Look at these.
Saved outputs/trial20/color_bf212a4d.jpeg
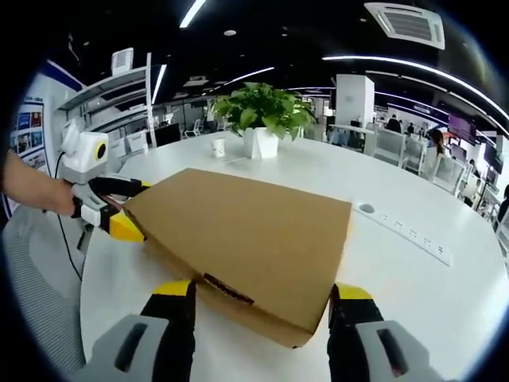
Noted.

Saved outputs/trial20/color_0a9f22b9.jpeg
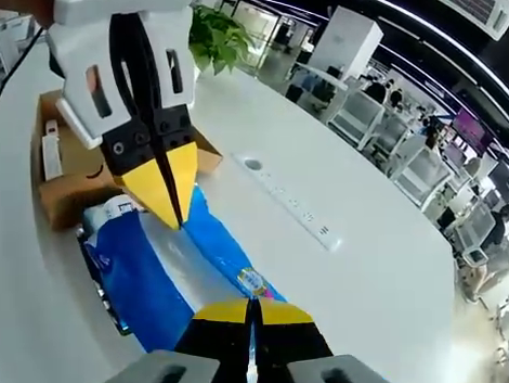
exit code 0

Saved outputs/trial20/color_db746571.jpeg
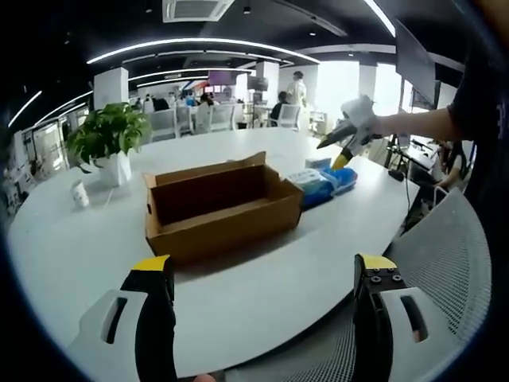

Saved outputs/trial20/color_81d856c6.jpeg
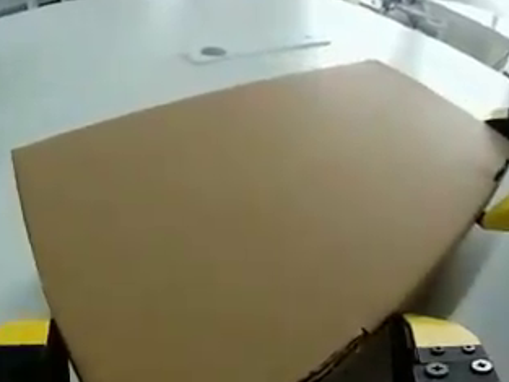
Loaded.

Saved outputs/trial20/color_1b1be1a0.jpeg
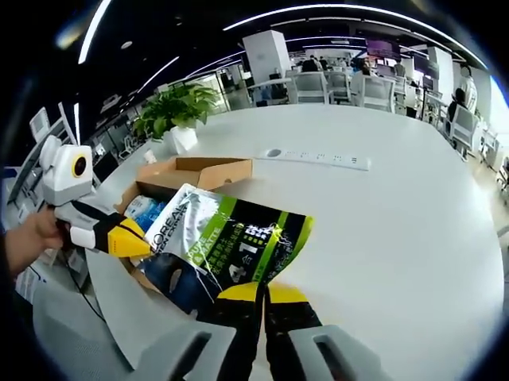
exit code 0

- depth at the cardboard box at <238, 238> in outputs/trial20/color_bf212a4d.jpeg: 0.127 m
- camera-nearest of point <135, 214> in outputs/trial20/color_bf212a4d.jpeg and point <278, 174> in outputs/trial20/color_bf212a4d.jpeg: Point <135, 214> in outputs/trial20/color_bf212a4d.jpeg
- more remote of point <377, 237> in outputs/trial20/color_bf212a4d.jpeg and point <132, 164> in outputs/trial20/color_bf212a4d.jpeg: Point <132, 164> in outputs/trial20/color_bf212a4d.jpeg
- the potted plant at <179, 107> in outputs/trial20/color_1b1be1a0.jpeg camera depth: 0.518 m
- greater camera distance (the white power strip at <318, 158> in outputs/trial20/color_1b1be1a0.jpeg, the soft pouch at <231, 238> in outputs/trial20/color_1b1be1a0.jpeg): The white power strip
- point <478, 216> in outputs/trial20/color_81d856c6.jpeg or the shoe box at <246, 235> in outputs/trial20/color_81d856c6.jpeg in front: The shoe box at <246, 235> in outputs/trial20/color_81d856c6.jpeg
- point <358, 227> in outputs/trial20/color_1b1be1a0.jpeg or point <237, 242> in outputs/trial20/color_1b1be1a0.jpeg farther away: Point <358, 227> in outputs/trial20/color_1b1be1a0.jpeg
